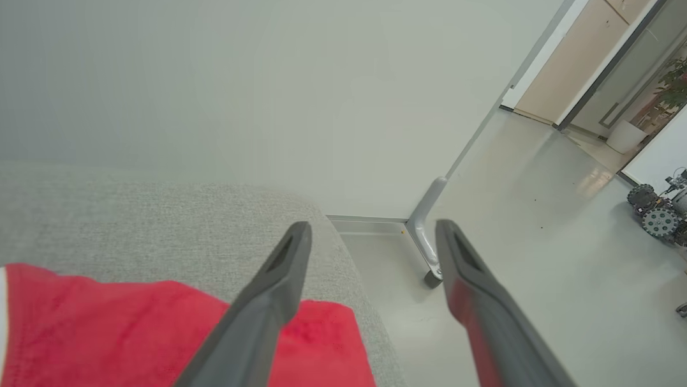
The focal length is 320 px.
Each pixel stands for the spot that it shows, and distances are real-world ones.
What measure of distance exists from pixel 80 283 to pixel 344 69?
19.64 inches

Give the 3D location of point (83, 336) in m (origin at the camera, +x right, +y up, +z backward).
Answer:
(-0.121, -0.066, -0.146)

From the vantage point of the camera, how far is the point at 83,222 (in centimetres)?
22.1

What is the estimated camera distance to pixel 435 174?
2.636ft

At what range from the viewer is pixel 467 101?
2.246ft

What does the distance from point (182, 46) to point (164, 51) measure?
2.5 cm

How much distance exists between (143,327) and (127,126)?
465 millimetres

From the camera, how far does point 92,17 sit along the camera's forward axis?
412 mm

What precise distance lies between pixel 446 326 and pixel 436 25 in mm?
631

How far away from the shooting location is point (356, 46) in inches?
21.32

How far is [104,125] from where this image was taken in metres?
0.50

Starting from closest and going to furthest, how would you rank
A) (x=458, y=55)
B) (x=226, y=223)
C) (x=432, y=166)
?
(x=226, y=223) → (x=458, y=55) → (x=432, y=166)

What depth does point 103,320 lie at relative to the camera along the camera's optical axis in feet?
0.50

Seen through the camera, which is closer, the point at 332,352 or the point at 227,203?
the point at 332,352

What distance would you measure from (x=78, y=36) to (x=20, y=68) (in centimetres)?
9.1

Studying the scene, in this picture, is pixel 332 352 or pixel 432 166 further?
pixel 432 166

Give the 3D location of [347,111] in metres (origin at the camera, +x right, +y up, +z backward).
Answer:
(0.008, 0.158, -0.615)

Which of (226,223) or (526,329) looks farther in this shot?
(226,223)

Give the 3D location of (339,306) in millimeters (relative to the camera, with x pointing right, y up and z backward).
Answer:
(-2, -81, -222)

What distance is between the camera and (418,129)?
694 millimetres

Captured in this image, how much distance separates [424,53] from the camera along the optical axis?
22.96 inches

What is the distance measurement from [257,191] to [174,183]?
2.98 inches

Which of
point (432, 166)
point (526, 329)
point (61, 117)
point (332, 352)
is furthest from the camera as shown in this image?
point (432, 166)
